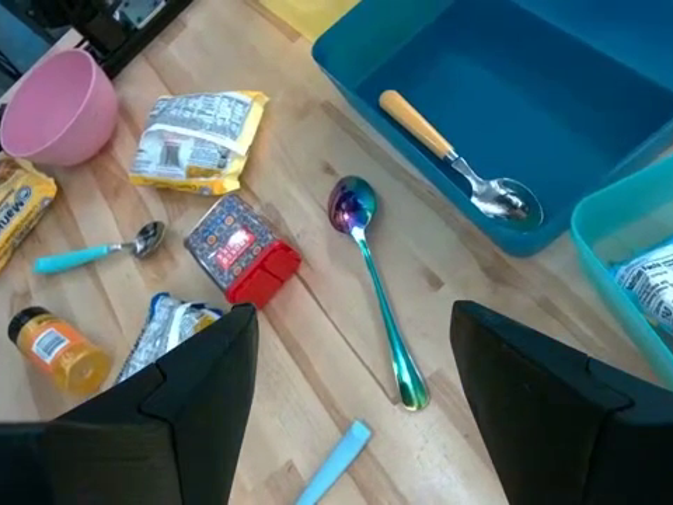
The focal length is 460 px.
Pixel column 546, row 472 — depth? ~78 millimetres
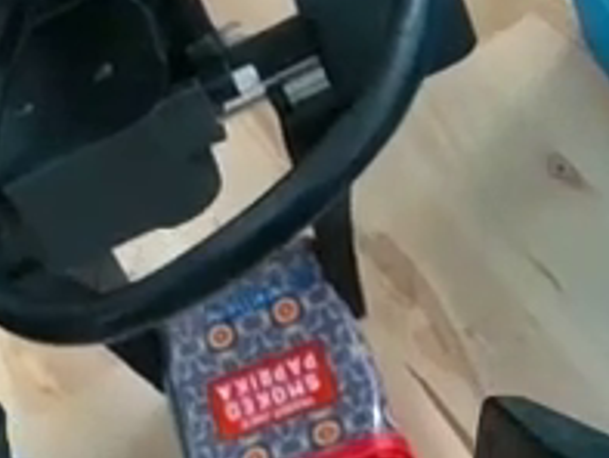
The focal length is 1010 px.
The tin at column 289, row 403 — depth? ~302 millimetres
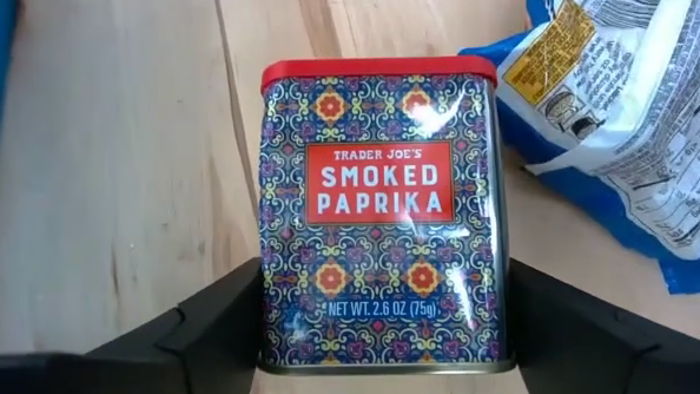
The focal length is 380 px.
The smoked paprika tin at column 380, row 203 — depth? ~91 millimetres
